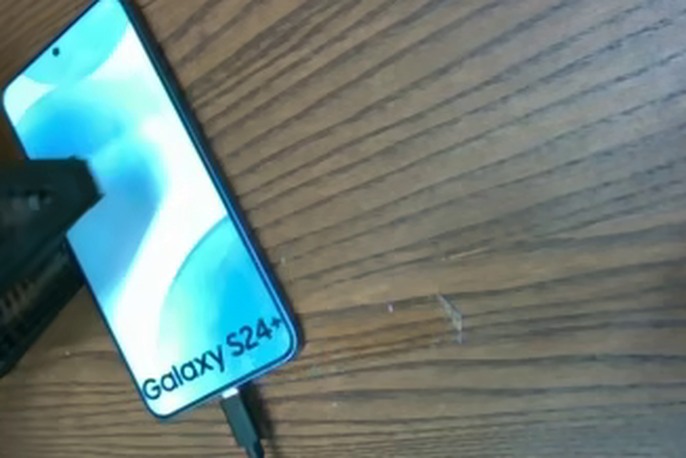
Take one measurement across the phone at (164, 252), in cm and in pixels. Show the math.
Actual span ≈ 16.2 cm
Edges: (57, 36), (232, 388)
Span in pixels = √((232 - 57)² + (388 - 36)²) = 393 px
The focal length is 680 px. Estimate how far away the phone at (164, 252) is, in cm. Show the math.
Depth = focal length × actual span / span in pixels = 680 × 16.2 / 393 = 28.0 cm
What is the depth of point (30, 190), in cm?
22.9
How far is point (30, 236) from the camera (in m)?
0.225
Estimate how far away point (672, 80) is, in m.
0.175
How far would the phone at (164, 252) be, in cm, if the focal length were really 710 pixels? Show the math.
Depth = focal length × actual span / span in pixels = 710 × 16.2 / 393 = 29.3 cm
